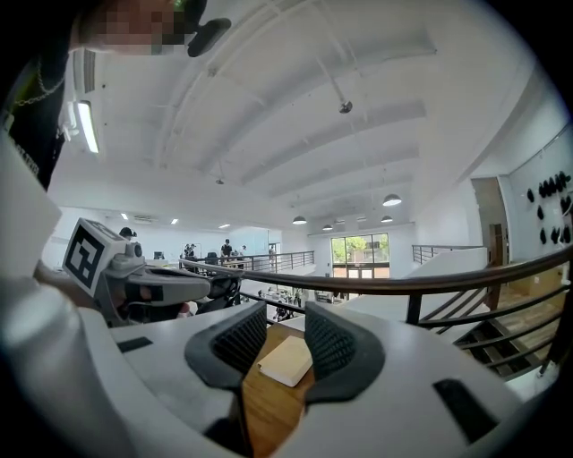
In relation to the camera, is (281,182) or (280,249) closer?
(281,182)

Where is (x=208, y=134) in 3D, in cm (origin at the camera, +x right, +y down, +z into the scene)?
(-164.4, -208.6, 222.8)

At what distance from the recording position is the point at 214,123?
200.4 cm

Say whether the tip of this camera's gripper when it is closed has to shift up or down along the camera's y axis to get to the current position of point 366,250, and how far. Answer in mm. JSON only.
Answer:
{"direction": "down", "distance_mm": 695}

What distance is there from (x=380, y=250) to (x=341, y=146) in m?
4.769

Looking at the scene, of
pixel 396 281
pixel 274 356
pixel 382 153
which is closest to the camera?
pixel 274 356

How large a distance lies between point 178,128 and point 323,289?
3.251m

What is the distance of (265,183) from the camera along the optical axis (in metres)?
4.754

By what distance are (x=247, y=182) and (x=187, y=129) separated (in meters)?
2.549

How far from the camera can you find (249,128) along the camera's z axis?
217.0cm

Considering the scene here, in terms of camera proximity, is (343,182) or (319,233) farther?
(319,233)

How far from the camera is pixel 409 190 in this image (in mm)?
4251

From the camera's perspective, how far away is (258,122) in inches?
80.37

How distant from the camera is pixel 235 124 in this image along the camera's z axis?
2148 millimetres

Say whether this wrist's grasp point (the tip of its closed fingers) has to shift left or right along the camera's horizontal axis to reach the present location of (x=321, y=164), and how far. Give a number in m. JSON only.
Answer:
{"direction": "right", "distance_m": 1.081}

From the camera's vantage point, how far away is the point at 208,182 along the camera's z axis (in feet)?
12.814

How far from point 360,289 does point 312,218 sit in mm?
5803

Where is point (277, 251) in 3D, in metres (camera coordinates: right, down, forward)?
(-0.341, 0.734, 5.398)

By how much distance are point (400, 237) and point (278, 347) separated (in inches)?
269.07

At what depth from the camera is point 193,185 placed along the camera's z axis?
12.273 ft

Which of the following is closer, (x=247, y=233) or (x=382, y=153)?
(x=382, y=153)

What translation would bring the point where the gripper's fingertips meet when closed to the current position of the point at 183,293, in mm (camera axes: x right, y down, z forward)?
(-117, 20, 26)

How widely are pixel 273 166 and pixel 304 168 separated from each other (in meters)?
1.026

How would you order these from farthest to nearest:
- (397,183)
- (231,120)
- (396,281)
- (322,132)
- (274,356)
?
1. (397,183)
2. (322,132)
3. (231,120)
4. (396,281)
5. (274,356)

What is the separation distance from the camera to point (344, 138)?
8.716ft

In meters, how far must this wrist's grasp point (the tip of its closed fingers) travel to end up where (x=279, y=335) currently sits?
0.722

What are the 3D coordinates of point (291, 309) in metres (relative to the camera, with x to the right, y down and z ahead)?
(0.034, 0.519, 0.859)
